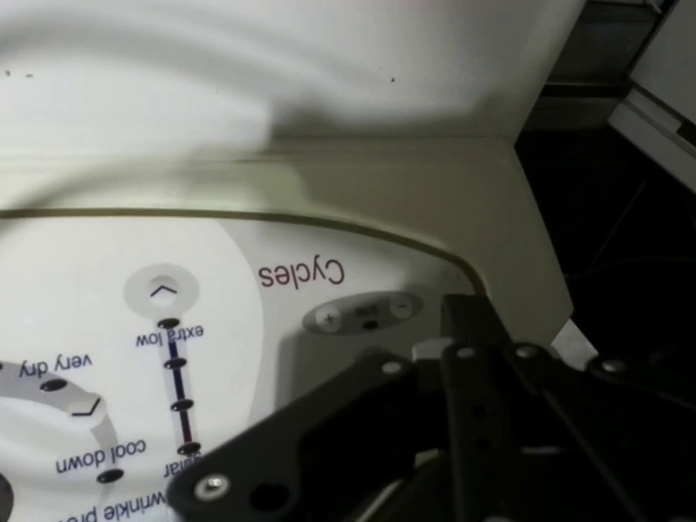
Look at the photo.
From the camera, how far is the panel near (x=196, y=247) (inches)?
Approx. 6.9 in.
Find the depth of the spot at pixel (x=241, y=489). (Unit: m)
Approx. 0.085 m.
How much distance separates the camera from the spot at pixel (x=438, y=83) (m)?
Approx. 0.218 m.
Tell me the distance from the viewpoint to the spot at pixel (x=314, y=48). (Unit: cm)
Approx. 19.2 cm.
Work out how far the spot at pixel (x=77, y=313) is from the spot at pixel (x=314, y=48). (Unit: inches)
Approx. 4.6 in.
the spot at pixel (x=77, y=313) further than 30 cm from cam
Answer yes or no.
No.
